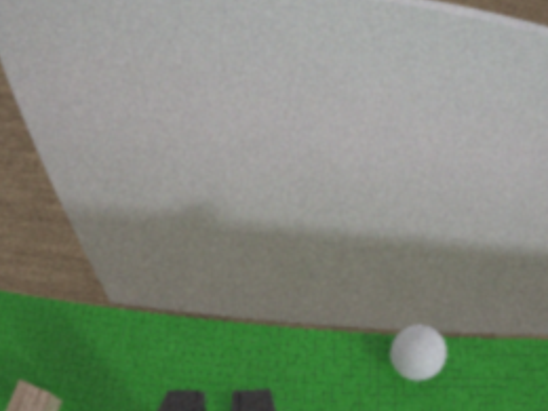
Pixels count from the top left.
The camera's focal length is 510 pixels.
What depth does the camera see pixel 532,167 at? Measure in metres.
~0.732 m
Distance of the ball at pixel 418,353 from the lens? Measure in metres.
~0.464 m
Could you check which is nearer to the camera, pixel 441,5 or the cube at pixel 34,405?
the cube at pixel 34,405
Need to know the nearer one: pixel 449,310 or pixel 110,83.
pixel 110,83
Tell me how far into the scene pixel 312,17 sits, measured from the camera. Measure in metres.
~0.544 m
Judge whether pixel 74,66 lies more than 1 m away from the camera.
no
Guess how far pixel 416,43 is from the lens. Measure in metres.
~0.561 m
